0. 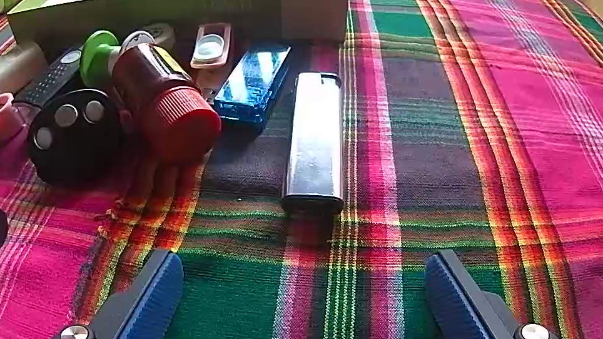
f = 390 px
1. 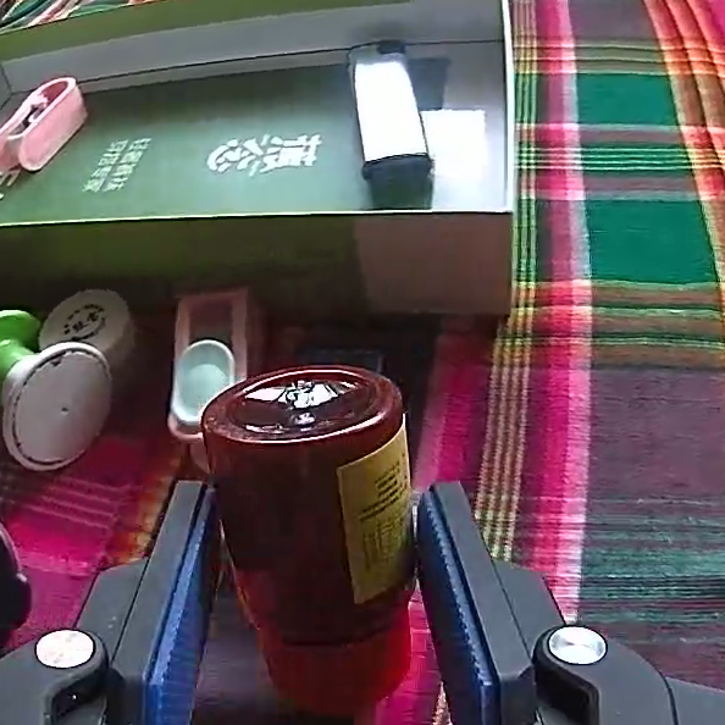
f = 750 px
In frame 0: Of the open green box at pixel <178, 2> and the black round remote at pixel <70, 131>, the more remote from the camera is the open green box.
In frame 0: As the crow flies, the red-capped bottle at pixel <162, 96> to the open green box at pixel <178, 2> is 9.2 cm.
